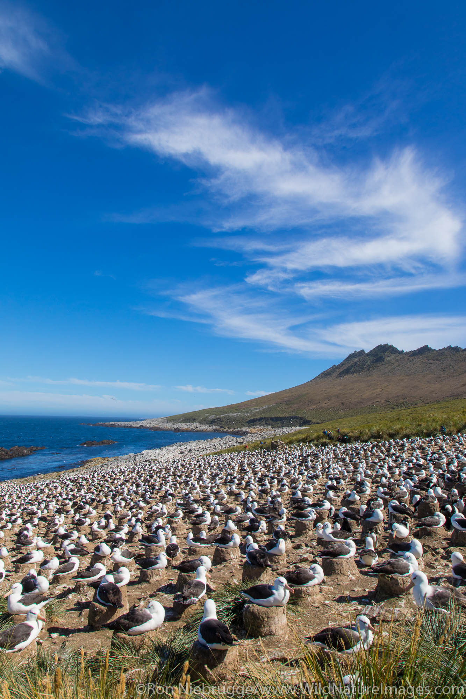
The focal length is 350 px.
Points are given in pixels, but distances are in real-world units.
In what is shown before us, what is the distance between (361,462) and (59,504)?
19.7 meters

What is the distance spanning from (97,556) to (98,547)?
245mm

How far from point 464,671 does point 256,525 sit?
8060mm

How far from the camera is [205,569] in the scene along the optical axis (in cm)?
709

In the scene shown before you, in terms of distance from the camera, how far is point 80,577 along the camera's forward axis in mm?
8594

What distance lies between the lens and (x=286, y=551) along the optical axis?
30.2ft

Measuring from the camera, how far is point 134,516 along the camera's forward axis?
1647 cm

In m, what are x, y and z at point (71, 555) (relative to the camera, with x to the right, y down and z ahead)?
(-5.09, 6.47, 10.97)

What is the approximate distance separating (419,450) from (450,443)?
10.5 ft

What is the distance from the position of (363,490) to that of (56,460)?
2343 inches

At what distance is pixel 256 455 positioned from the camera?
121 feet

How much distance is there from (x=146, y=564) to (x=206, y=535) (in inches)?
99.2

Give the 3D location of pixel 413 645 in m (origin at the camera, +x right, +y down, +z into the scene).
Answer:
(1.74, 2.85, 3.35)

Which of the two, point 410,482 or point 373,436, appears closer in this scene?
point 410,482

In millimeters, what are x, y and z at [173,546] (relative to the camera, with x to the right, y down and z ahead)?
(-1598, 5297, 9383)

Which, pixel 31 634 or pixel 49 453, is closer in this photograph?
pixel 31 634

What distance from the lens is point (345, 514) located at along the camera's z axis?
417 inches

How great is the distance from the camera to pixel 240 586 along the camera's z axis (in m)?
6.65

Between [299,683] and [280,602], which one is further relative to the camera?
[280,602]

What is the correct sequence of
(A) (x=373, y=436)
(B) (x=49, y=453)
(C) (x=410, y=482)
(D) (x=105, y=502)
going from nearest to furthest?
(C) (x=410, y=482)
(D) (x=105, y=502)
(A) (x=373, y=436)
(B) (x=49, y=453)

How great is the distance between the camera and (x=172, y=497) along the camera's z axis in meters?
20.5

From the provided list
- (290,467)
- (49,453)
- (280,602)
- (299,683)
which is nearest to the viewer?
(299,683)

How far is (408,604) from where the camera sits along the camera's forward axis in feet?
19.0
